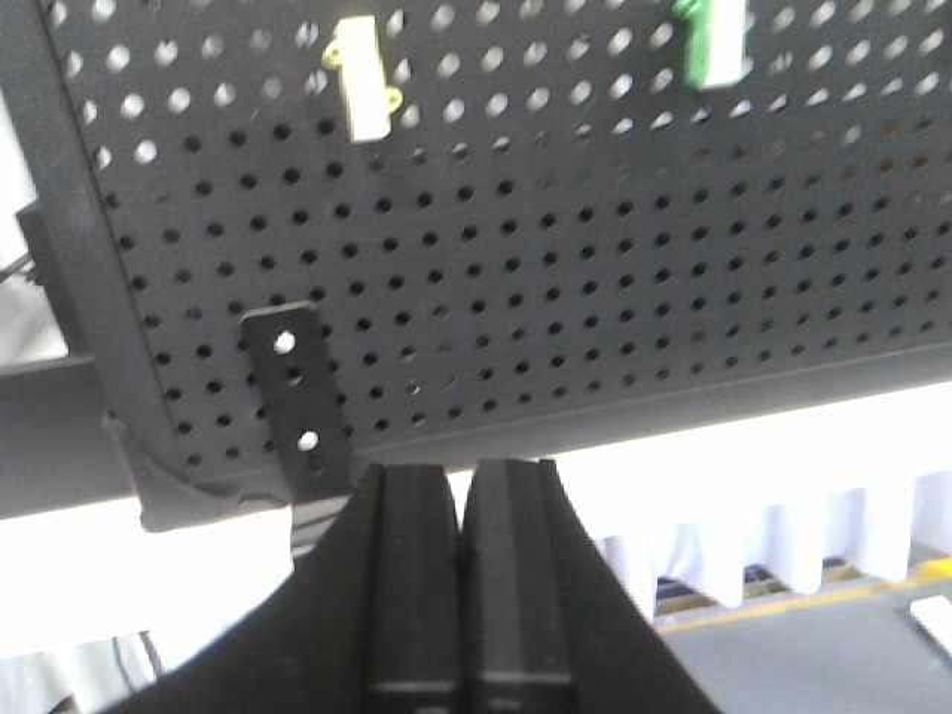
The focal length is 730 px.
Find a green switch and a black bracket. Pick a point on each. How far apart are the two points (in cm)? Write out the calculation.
Green switch: at (710, 39), depth ≈ 26.1 cm
Black bracket: at (299, 394), depth ≈ 30.5 cm
Gap across the image ≈ 20.2 cm
Depth gap = 30.5 − 26.1 = 4.4 cm
Total distance = √(gap across the image² + depth gap²) = √(20.2² + 4.4²) = 20.7 cm
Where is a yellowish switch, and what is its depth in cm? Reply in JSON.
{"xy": [362, 91], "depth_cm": 25.4}
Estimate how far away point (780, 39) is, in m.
0.283
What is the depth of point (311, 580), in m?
0.080
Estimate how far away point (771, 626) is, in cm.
130.6
